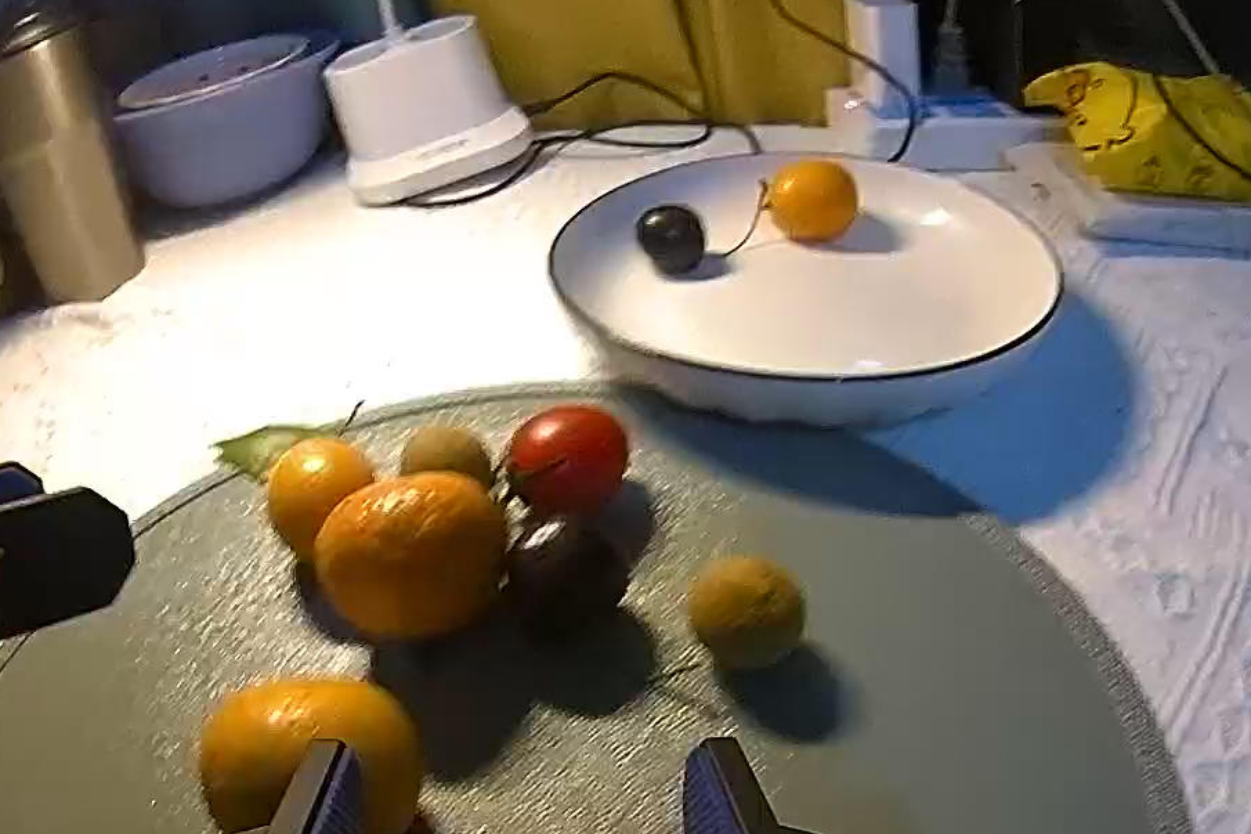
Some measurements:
Of the round grey board and the white plate, the more remote from the camera is the white plate.
The dark fruit located at (668, 234) is at a depth of 29.6 cm.
The small brownish fruit located at (745, 610) and the yellow bag differ in depth, and the closer of them is the small brownish fruit.
Looking through the camera, the dark plum is about 18.5 cm away.
In the real scene, the round grey board located at (950, 737) and the small brownish fruit located at (745, 610) are separated by 5.3 cm, point to point.
